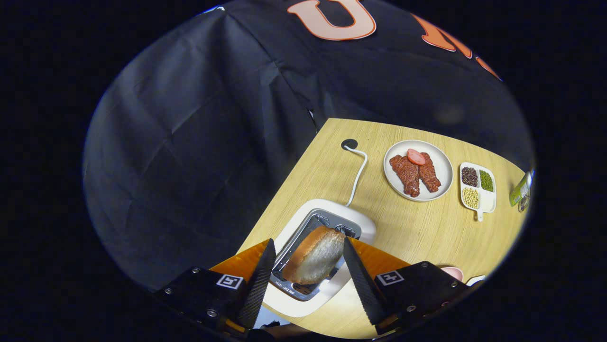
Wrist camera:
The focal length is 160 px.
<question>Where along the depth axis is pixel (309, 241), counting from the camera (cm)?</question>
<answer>13.9 centimetres</answer>
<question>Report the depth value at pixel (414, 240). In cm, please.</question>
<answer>25.7 centimetres</answer>
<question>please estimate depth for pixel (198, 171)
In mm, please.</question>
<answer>569 millimetres</answer>
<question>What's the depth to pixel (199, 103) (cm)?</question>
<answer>46.5 centimetres</answer>
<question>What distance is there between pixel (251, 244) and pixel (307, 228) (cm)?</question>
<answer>29.1 centimetres</answer>
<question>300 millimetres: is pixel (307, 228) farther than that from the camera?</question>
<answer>nope</answer>
